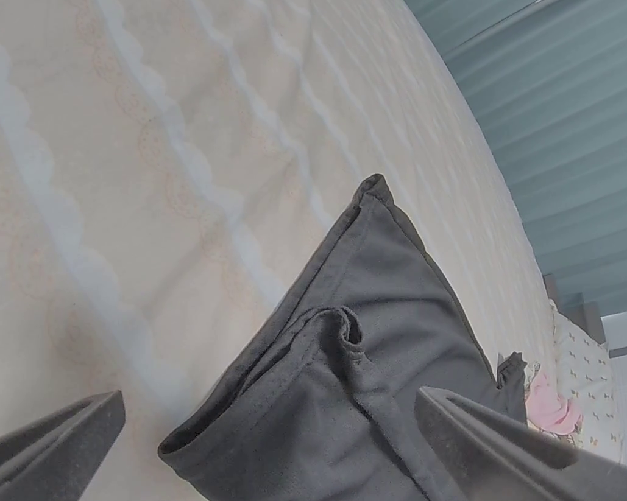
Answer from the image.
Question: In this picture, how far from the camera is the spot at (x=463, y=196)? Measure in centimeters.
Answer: 54.5 centimeters

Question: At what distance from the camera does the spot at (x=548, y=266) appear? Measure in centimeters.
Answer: 163.4 centimeters

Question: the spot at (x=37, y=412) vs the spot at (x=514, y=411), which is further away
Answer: the spot at (x=514, y=411)

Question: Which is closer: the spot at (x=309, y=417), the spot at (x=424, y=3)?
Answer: the spot at (x=309, y=417)

